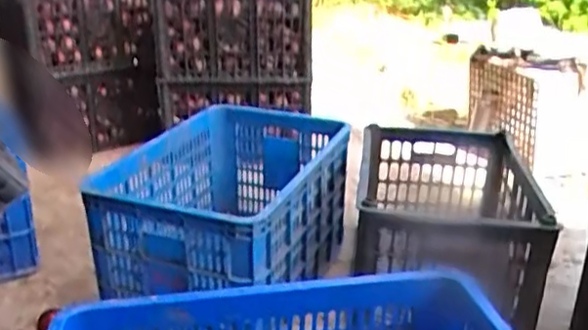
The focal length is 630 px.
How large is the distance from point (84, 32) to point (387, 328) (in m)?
1.385

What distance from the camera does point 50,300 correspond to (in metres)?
1.310

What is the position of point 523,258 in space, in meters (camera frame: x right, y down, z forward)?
(0.407, 0.166, 1.116)

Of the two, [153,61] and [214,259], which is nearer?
[214,259]

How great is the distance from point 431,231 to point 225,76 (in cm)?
85.8

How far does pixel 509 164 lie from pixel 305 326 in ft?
2.403

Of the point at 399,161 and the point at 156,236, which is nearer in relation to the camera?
the point at 156,236

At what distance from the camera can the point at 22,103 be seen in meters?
1.846

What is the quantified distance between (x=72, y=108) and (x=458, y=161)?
3.801 feet

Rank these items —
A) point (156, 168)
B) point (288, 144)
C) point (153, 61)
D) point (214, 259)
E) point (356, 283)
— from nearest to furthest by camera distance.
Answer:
1. point (356, 283)
2. point (214, 259)
3. point (156, 168)
4. point (288, 144)
5. point (153, 61)

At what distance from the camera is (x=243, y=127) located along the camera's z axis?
59.23 inches

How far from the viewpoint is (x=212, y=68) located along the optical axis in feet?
6.046

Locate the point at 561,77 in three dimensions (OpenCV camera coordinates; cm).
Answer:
(67.8, -22.2, 159.3)

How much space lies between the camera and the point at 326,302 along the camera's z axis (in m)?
0.849

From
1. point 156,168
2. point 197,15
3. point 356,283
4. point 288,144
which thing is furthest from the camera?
point 197,15

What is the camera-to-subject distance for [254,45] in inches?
68.83

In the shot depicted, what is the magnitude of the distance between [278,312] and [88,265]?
78.3 centimetres

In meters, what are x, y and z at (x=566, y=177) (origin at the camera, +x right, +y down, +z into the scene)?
(0.937, 0.042, 2.164)

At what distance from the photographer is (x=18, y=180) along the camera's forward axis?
0.869 metres

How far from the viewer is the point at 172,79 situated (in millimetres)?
1815

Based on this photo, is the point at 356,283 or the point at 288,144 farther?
the point at 288,144

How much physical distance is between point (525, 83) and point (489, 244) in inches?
27.98

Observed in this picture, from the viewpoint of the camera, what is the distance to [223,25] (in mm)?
1728
